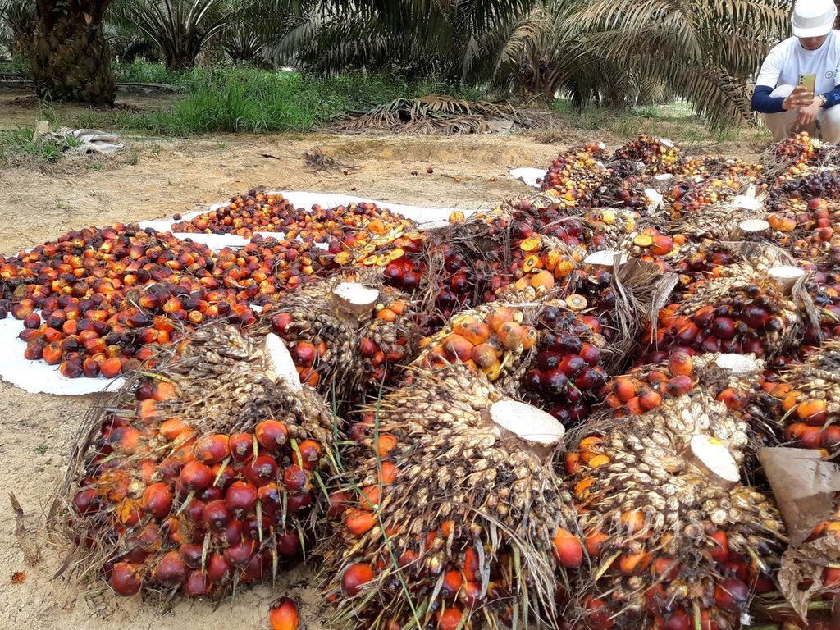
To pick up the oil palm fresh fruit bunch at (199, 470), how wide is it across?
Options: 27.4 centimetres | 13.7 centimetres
27.4 centimetres
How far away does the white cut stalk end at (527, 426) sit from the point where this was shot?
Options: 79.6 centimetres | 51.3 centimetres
79.6 centimetres
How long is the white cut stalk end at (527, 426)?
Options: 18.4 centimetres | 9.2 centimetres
9.2 centimetres
